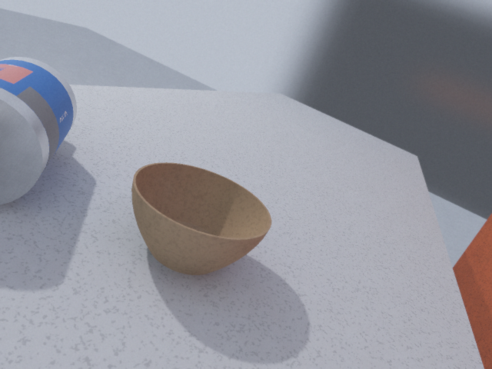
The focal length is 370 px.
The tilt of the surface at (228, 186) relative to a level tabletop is 81 deg.
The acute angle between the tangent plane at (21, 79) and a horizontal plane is 12 deg.
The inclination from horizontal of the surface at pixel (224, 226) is 58 deg.
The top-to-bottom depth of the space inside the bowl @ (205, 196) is 3.8 cm.
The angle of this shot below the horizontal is 21 deg.
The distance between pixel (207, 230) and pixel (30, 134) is 13.3 cm.
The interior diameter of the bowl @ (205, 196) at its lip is 9.0 cm.
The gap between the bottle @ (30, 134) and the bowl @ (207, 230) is 5.1 cm.
